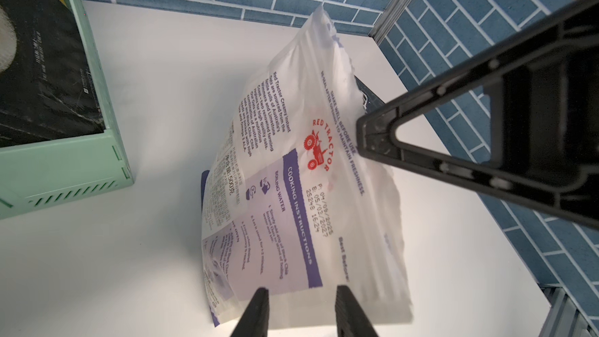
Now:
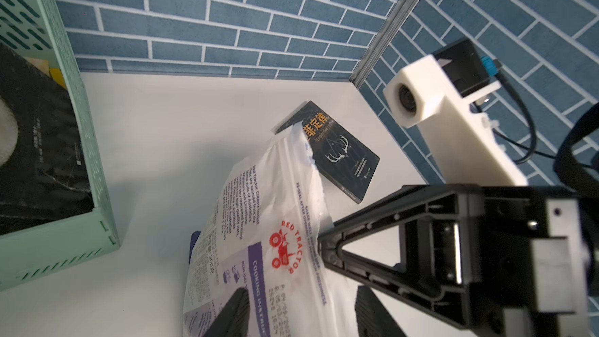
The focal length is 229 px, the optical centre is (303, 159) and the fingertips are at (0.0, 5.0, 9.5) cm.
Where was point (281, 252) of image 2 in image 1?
[316, 152]
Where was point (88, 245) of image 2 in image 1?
[101, 175]
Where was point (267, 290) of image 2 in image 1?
[305, 192]
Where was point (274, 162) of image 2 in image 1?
[298, 61]
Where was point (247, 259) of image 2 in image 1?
[282, 167]
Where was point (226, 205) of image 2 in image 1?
[245, 121]
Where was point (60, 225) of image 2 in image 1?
[71, 143]
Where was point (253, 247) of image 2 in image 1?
[289, 155]
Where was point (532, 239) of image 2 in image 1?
out of view
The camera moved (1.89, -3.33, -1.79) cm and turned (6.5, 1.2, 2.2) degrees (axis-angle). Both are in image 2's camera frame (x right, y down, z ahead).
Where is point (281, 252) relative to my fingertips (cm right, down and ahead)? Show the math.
Match in image 1: (316, 152)
Lens distortion: small, but non-square pixels can throw off triangulation
Estimated depth ≈ 12.8 cm
Right of the camera ≈ -1.2 cm
Down from the camera ≈ 4.8 cm
Offset = (right, down, depth) − fingertips = (-1.2, 4.8, 12.8) − (0.0, 5.0, 9.5) = (-1.2, -0.2, 3.3) cm
Would closing now pinch that exact spot? no
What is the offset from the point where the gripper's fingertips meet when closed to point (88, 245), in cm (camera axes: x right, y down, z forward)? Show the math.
Match in image 1: (101, 175)
Lens distortion: small, but non-square pixels can throw off triangulation
Estimated depth ≈ 21.7 cm
Right of the camera ≈ -20.3 cm
Down from the camera ≈ 7.5 cm
Offset = (right, down, depth) − fingertips = (-20.3, 7.5, 21.7) − (0.0, 5.0, 9.5) = (-20.3, 2.5, 12.2) cm
Would closing now pinch that exact spot? no
